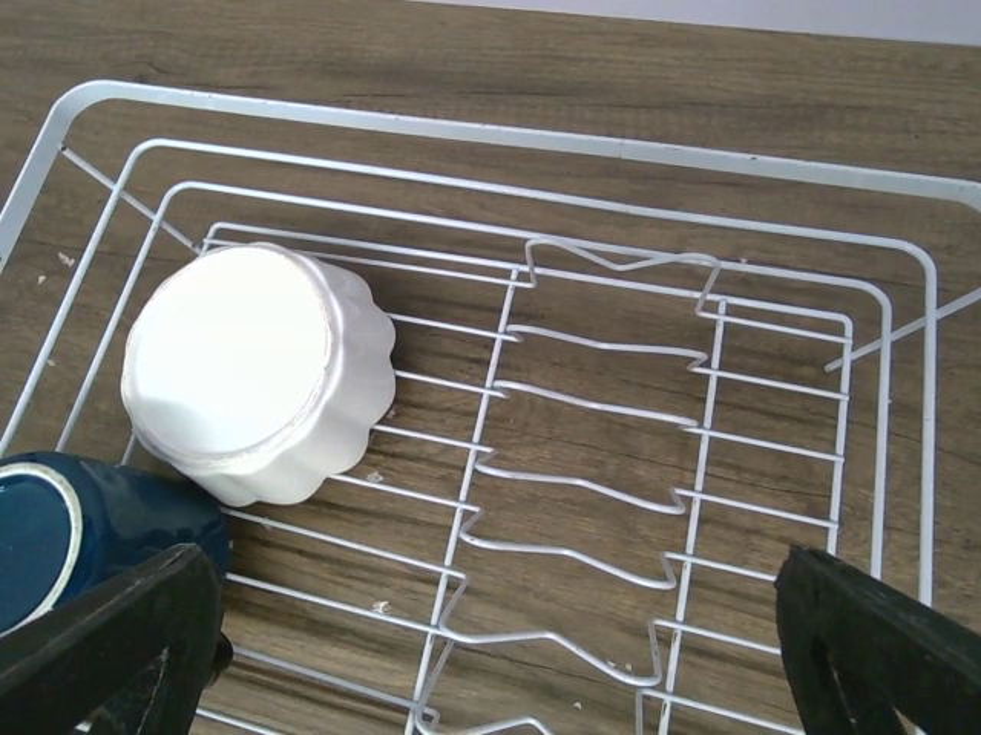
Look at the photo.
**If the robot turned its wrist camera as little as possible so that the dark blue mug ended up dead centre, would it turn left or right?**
left

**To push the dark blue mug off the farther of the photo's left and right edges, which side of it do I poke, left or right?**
left

